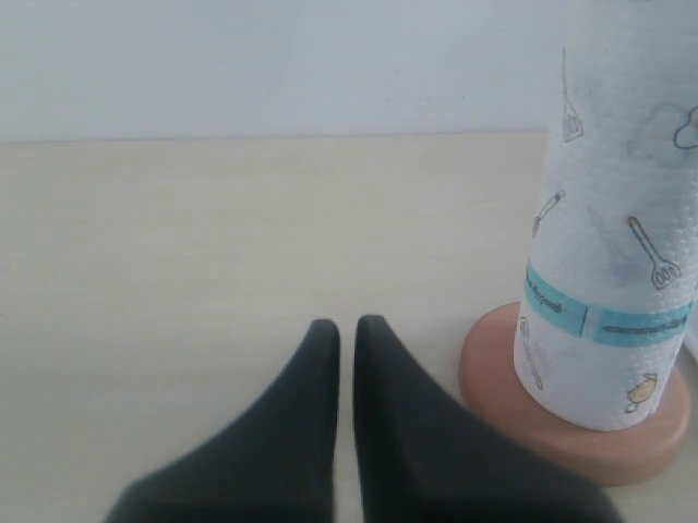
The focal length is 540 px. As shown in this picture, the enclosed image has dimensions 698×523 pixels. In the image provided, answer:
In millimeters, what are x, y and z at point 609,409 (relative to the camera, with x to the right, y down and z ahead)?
(131, 86, 271)

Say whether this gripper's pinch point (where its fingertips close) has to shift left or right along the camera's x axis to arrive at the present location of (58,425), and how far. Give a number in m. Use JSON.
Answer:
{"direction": "left", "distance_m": 0.173}

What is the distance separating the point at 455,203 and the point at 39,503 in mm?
409

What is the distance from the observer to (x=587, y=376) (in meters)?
0.261

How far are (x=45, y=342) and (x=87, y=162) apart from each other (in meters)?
0.309

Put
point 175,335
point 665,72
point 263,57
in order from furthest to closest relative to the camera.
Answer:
1. point 263,57
2. point 175,335
3. point 665,72

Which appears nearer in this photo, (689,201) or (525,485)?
(525,485)

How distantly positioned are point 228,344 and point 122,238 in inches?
7.31

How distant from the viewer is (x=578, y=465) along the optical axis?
0.281 metres

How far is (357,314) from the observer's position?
400 mm

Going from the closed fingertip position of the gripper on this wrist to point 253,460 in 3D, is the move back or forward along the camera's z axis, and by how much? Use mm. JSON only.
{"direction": "back", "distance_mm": 57}

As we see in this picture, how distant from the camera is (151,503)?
0.169 ft

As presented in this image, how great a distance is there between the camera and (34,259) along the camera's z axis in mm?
467

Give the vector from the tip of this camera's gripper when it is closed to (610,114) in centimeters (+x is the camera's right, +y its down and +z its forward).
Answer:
(9.2, -7.5, 7.2)

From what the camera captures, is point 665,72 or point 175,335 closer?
point 665,72

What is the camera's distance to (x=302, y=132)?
2.247ft

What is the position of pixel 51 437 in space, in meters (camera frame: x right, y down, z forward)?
(-0.172, 0.116, 0.315)

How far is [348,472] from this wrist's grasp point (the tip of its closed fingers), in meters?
0.198

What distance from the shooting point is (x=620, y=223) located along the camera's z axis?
210 mm

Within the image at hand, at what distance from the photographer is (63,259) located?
1.528ft

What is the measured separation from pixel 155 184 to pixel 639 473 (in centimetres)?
50.1

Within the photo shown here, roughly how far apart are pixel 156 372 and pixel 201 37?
0.410 meters

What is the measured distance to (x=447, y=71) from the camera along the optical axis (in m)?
0.650

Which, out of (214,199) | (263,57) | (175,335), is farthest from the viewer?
(263,57)

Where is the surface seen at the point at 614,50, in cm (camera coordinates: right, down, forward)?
(8.9, -6.2, 18.1)

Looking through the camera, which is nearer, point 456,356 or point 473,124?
point 456,356

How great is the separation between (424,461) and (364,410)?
0.036m
